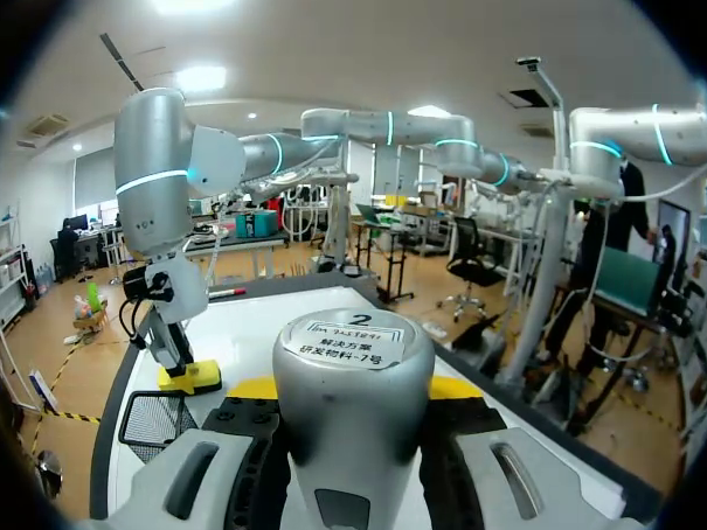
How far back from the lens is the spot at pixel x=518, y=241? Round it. about 2.48 meters
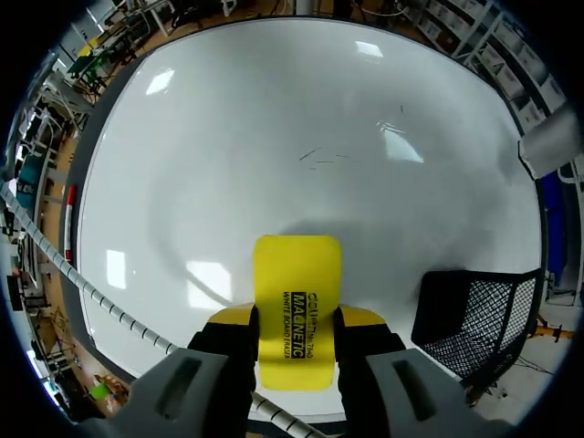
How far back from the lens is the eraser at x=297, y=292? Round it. about 0.09 meters
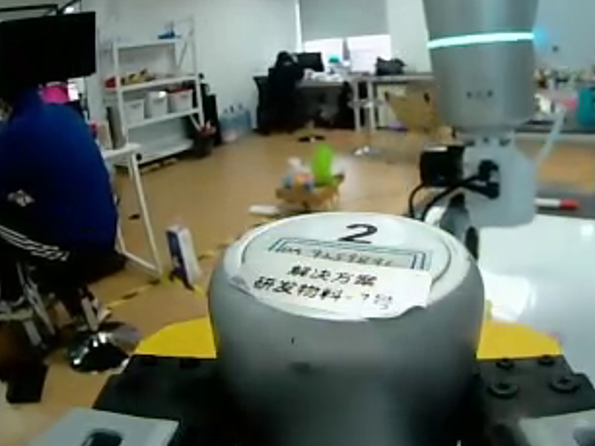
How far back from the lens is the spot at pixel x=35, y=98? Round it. about 1.27 meters
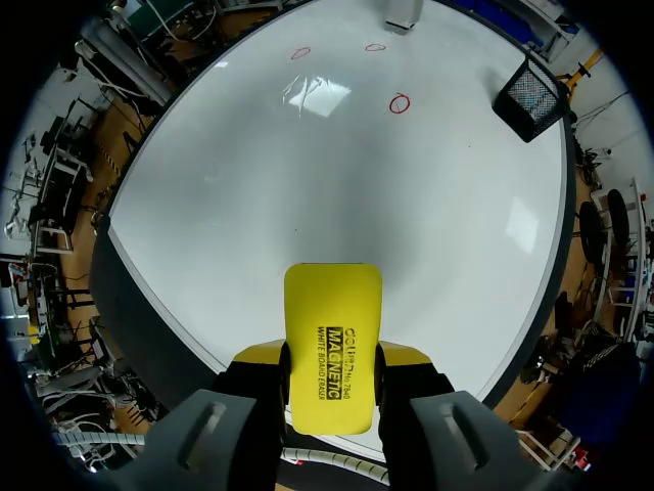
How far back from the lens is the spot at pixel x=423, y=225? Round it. about 0.18 meters
